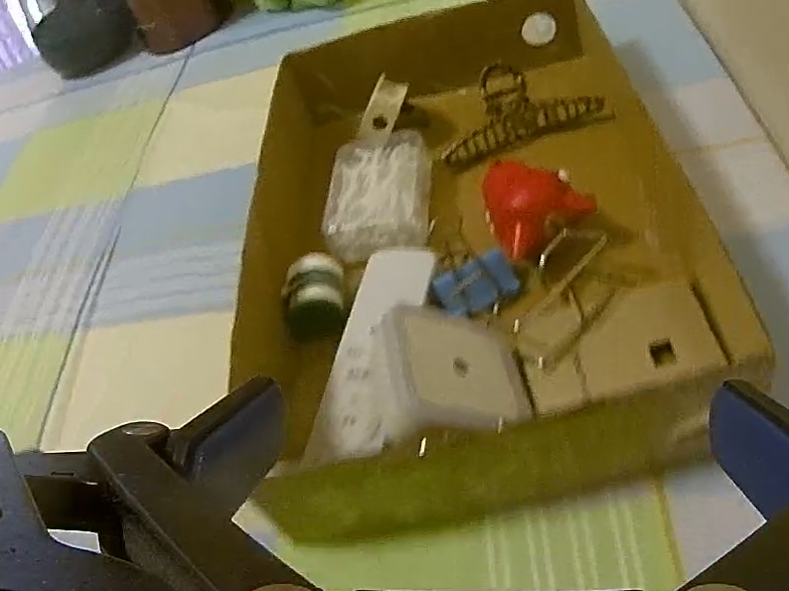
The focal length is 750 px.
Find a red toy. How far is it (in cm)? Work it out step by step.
Position in the image: (530, 202)
Edge pixels: (490, 227), (559, 175)
Apparent size = √((559 − 490)² + (227 − 175)²) = 86 px
Physical size ≈ 4.5 cm
Distance from the camera = focal length × physical size / apparent size = 750 × 4.5 / 86 = 39.2 cm
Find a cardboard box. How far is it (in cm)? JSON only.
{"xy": [629, 431], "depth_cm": 26.9}
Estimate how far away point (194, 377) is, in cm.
38.8
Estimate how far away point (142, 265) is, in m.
0.471
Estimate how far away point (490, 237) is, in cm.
42.0
